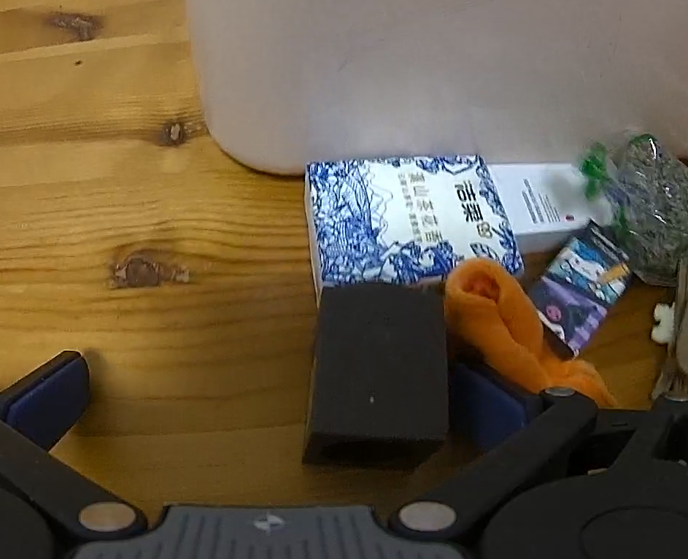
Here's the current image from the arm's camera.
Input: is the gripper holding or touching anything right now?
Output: its jaws are open around a dark block, and the right one looks close to or touching it, but it doesn't seem to be gripped.
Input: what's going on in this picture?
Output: an open gripper is reaching over a wooden table with a dark block, some boxes, an orange fuzzy item and other small things beside a big pale container.
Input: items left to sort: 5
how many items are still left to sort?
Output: 5 items
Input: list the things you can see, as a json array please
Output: ["dark block", "blue and white patterned box", "white box with small print", "orange fuzzy item", "small packet with cartoon characters", "clear plastic bundle with green bits", "large pale container", "wooden table", "gripper jaws"]
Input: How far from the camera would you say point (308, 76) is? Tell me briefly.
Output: Maybe 145 millimetres.
